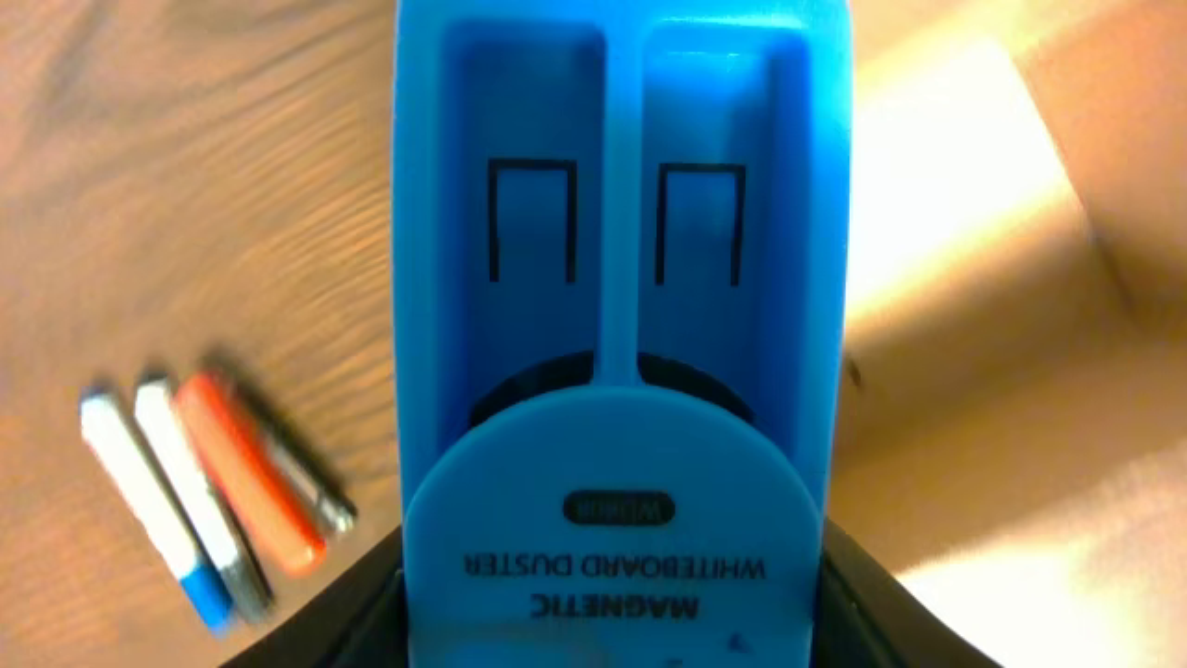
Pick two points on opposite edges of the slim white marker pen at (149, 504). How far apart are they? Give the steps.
Actual size ~ 14.6 cm
Endpoints: (86, 394), (222, 631)
Size in pixels = sqrt((222 - 86)**2 + (631 - 394)**2) = 273 px
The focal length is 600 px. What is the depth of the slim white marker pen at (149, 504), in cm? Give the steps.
Distance = focal length * actual size / size in pixels = 600 * 14.6 / 273 = 32.1 cm
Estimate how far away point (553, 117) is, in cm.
7.0
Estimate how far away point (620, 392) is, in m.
0.065
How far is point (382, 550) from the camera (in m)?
0.079
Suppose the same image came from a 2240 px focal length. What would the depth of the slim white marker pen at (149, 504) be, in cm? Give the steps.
Distance = focal length * actual size / size in pixels = 2240 * 14.6 / 273 = 119.8 cm
